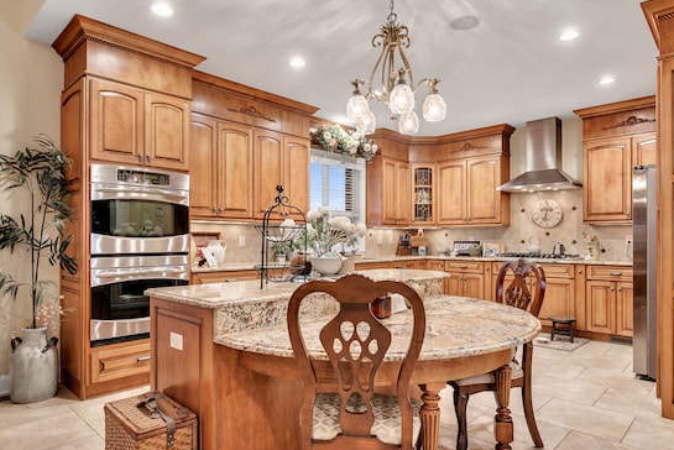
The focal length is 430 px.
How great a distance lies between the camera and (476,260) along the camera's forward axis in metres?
5.91

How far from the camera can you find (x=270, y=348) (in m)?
1.62

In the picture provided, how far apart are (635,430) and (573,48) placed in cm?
294

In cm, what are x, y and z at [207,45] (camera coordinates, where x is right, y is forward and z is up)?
(-107, 360, 148)

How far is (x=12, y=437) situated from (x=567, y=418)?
11.6 ft

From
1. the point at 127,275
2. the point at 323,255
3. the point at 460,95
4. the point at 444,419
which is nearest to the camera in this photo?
the point at 323,255

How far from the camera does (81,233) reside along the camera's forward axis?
3.26m

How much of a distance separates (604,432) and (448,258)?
12.0 feet

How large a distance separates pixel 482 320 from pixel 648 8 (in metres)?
2.52

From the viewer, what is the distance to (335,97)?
4.93m

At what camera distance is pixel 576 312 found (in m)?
5.15

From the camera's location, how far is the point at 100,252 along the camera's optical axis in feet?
10.7

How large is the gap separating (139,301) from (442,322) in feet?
8.22

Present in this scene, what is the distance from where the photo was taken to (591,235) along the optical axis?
18.5 feet

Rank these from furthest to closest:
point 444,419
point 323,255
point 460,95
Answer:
point 460,95 → point 444,419 → point 323,255

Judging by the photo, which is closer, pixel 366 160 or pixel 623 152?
pixel 623 152

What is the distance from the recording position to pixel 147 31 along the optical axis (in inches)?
132

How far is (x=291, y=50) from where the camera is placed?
12.1ft

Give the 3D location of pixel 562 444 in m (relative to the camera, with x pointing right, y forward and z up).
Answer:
(1.32, 2.51, -1.29)

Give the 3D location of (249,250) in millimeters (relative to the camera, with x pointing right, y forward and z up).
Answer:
(-1024, 5024, -298)

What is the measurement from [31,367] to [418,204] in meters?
5.35

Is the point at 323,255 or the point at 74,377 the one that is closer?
the point at 323,255

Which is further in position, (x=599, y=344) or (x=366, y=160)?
(x=366, y=160)
